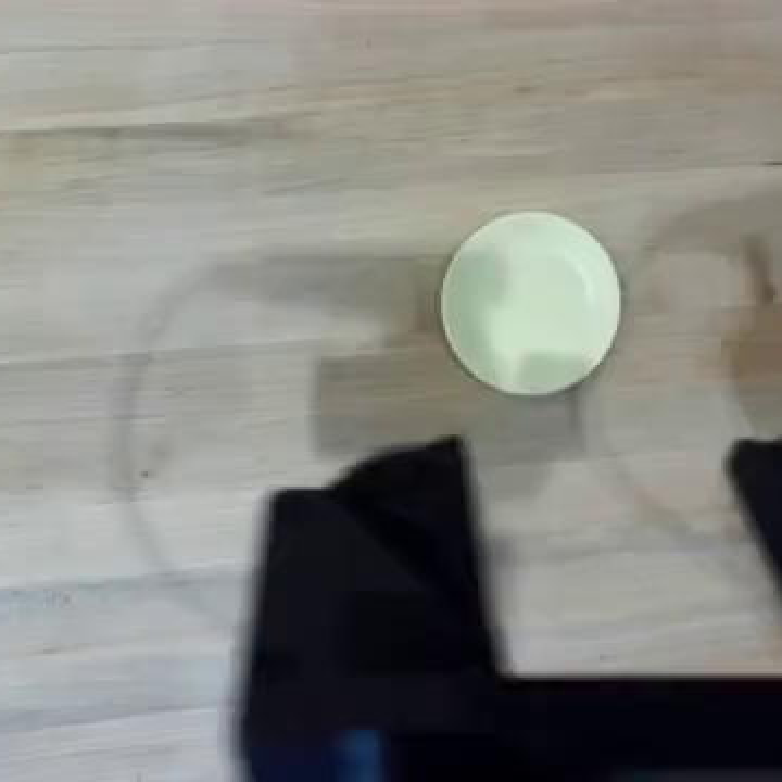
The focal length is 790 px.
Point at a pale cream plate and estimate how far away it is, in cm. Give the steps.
Location: (528, 292)
Endpoints: (531, 213), (531, 394)
Apparent span = 394 - 213 = 181 px
Actual span ~ 11.4 cm
Distance from the camera = focal length * actual span / apparent span = 790 * 11.4 / 181 = 49.8 cm
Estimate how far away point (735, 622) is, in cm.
53.6
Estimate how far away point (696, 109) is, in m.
0.509
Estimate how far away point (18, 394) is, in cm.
48.2
